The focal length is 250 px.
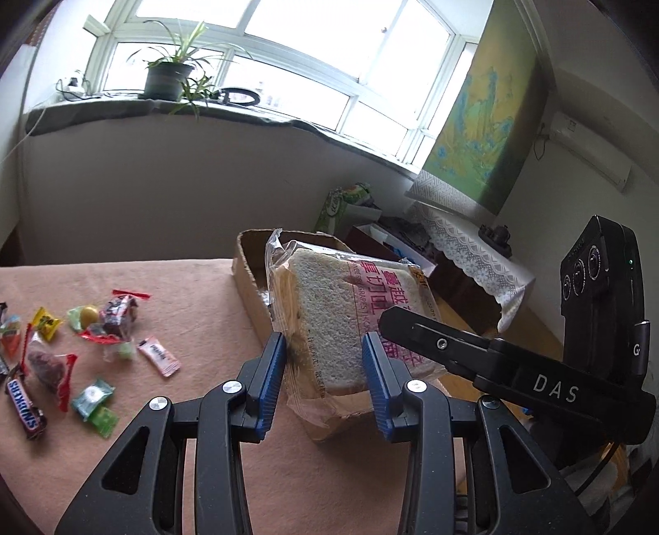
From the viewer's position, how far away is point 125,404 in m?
0.144

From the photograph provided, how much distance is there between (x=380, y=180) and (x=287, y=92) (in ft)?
2.843

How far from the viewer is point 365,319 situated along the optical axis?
0.443ft

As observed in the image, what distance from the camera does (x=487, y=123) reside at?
1.033 m

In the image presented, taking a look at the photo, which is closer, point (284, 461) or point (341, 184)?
point (284, 461)

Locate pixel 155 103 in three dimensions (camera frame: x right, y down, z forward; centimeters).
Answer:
(-42.5, -42.7, 41.8)

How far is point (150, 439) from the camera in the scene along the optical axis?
4.7cm

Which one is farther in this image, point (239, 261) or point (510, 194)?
point (510, 194)

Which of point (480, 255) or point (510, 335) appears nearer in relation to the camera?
point (480, 255)

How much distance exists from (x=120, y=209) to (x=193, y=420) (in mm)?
748

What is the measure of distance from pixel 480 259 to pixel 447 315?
11.29 inches

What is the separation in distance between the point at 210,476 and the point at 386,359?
0.077 m

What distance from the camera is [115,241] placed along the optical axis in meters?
0.570

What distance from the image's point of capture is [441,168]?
1086 mm

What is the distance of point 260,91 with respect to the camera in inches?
45.52

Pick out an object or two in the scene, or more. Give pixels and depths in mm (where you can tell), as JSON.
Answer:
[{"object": "open cardboard box", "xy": [249, 263]}, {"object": "potted plant", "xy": [169, 78]}, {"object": "pink table cloth", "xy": [197, 312], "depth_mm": 262}]

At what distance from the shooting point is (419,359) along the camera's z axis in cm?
14.5

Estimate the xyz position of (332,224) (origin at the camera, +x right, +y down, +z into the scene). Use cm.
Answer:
(2.7, -18.3, 92.5)
